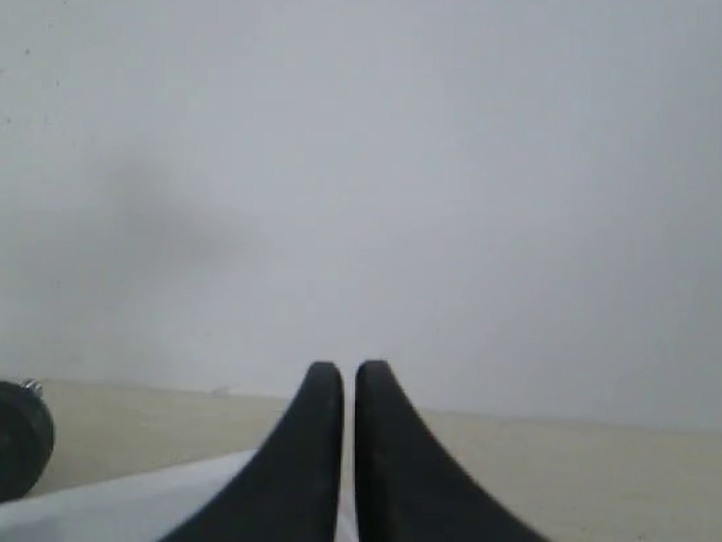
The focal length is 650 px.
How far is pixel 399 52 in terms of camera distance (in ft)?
1.789

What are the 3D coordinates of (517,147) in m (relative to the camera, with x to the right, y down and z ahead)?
(0.136, -0.107, 0.563)

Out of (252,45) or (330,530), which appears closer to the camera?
(330,530)

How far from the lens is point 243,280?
0.637 m

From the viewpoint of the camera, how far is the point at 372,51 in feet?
1.797

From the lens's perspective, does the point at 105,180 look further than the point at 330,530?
Yes

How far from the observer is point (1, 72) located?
0.591 meters

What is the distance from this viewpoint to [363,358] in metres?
0.651

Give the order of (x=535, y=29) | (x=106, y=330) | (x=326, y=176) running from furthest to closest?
(x=106, y=330) → (x=326, y=176) → (x=535, y=29)

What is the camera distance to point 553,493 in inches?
21.94

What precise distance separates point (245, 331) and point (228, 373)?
50 mm

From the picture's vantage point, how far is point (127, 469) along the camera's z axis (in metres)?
0.565

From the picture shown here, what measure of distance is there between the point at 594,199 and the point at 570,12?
0.159m

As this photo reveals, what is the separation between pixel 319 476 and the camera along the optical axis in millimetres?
80

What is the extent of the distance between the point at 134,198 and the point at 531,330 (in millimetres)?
396

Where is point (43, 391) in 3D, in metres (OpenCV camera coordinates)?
(-0.334, 0.126, 0.700)

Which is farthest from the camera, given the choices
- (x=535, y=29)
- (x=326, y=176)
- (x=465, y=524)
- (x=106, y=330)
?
(x=106, y=330)

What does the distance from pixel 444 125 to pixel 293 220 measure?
0.165 m

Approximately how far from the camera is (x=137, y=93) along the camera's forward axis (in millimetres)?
584

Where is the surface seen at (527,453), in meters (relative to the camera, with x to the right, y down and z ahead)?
(0.152, 0.166, 0.612)

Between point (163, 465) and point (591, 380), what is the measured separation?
0.396m

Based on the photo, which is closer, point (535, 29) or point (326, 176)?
point (535, 29)

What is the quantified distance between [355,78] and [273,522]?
525 mm
